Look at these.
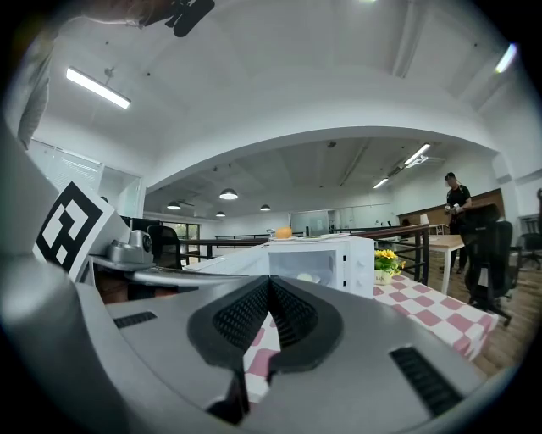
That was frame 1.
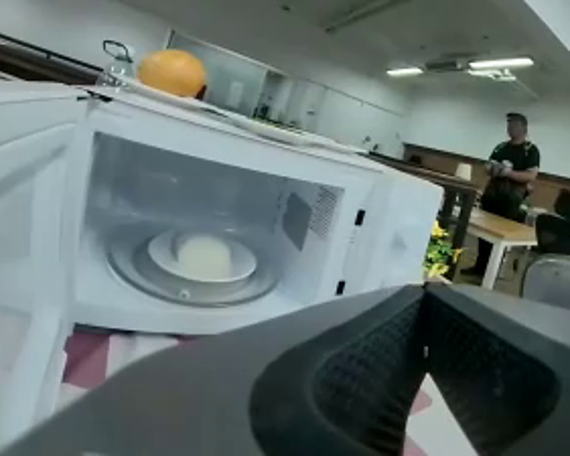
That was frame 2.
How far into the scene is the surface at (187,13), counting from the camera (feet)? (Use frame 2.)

It's about 14.7 feet away.

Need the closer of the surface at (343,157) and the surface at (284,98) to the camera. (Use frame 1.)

the surface at (284,98)

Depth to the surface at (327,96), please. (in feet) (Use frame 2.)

Close to 18.3 feet.

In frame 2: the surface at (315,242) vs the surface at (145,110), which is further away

The surface at (315,242) lies farther out.

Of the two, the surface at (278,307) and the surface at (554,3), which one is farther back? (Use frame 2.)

The surface at (554,3).

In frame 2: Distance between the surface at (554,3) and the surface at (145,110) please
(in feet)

Just about 7.9 feet.

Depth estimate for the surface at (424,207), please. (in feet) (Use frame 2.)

1.3 feet, roughly.

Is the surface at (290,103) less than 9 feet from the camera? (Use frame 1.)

Yep.

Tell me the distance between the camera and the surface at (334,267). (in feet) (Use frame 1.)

1.6 feet or so.

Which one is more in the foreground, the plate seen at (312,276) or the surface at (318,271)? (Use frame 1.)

The plate seen at (312,276), by the look of it.

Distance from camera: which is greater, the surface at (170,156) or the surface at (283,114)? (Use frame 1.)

The surface at (170,156) is further.

